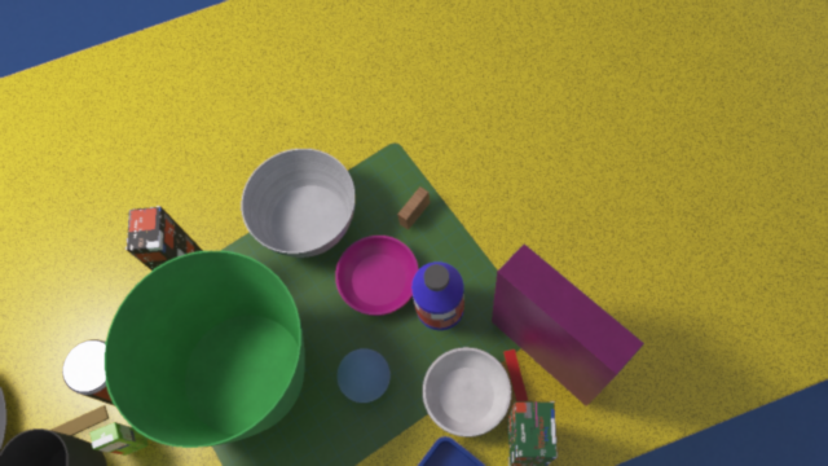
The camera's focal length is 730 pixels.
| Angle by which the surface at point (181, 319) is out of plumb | 12 deg |
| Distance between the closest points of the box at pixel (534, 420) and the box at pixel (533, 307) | 2.0 inches |
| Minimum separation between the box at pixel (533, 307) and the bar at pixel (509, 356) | 0.3 inches |
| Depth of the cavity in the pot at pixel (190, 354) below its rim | 6.5 inches |
